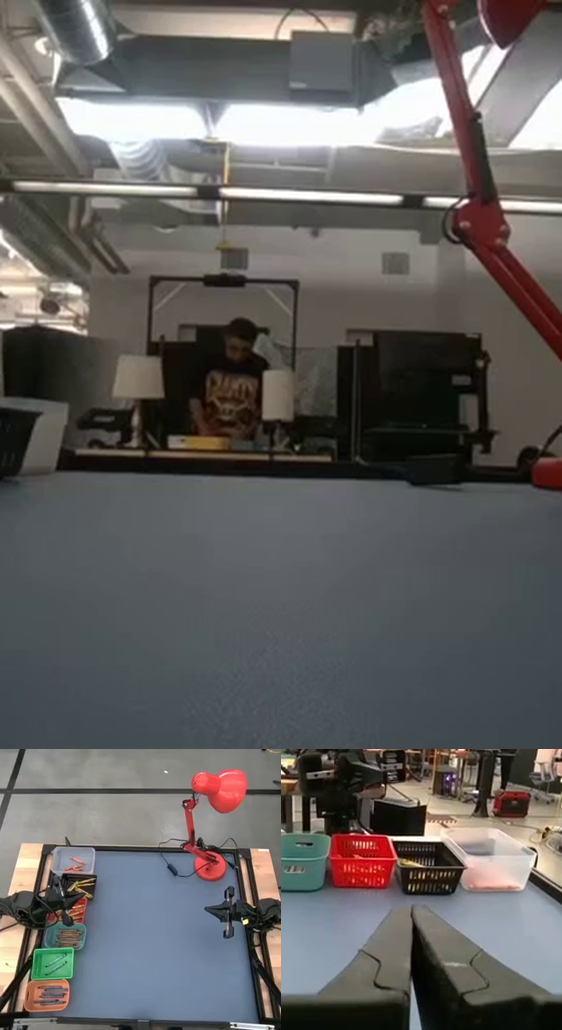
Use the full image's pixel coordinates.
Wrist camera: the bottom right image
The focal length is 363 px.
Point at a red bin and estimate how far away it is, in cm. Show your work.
Location: (361, 860)
Endpoints: (329, 860), (395, 860)
Size in pixels = 395 - 329 = 66 px
Physical size: about 10.8 cm
Distance from the camera = focal length * physical size / size in pixels = 363 * 10.8 / 66 = 59.4 cm
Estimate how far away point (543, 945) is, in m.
0.456
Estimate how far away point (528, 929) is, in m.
0.494
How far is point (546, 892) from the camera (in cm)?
62.2
